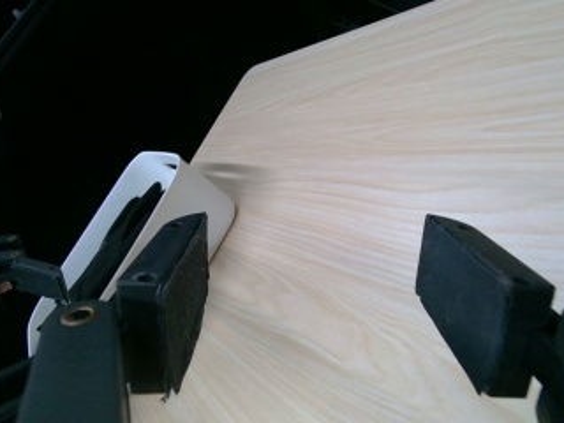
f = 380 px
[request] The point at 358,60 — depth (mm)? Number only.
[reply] 456
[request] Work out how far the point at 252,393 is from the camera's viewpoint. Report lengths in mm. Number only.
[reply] 305
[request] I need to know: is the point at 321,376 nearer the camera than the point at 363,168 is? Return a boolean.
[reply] true
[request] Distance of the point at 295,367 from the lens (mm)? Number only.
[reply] 289
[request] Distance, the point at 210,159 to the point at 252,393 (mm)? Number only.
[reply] 394
